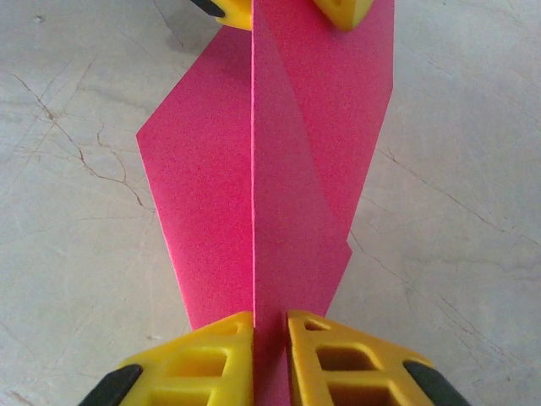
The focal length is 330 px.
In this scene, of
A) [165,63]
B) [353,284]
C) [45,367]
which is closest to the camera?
[45,367]

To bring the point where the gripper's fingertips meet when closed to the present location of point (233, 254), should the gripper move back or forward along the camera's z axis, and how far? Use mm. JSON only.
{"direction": "forward", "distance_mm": 25}

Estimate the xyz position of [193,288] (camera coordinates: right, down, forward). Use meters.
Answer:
(-0.025, 0.029, 0.114)

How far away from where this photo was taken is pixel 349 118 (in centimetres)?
13.0

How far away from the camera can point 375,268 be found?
0.133 metres

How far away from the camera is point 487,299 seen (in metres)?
0.139

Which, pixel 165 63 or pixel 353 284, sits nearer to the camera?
pixel 353 284

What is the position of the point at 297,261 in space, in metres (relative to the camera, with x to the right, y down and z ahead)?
(0.009, 0.017, 0.100)

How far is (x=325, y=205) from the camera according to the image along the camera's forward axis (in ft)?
0.396

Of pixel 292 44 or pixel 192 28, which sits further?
pixel 192 28

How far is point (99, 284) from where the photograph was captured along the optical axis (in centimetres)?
10.9

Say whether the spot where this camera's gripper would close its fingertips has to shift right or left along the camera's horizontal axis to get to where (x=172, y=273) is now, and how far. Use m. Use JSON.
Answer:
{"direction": "left", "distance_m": 0.034}

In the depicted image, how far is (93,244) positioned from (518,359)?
0.551 feet

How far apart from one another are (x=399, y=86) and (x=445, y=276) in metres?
0.103

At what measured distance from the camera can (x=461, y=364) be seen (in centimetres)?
12.5

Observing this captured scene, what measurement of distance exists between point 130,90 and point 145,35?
1.33 inches

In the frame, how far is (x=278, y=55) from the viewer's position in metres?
0.095

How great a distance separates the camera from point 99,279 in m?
0.110

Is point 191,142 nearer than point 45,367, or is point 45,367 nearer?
point 45,367

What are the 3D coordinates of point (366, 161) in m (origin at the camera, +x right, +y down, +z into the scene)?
(0.045, -0.019, 0.148)

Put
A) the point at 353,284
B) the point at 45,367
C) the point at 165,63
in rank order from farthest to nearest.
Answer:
the point at 165,63
the point at 353,284
the point at 45,367

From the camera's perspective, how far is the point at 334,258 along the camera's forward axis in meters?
0.126

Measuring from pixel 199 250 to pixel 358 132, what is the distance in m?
0.080

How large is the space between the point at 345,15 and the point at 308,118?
0.031 metres

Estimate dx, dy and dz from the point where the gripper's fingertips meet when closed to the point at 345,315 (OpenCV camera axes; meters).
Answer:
(0.028, 0.006, 0.030)

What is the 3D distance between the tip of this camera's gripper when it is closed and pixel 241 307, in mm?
22

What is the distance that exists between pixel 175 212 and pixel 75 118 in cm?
5.8
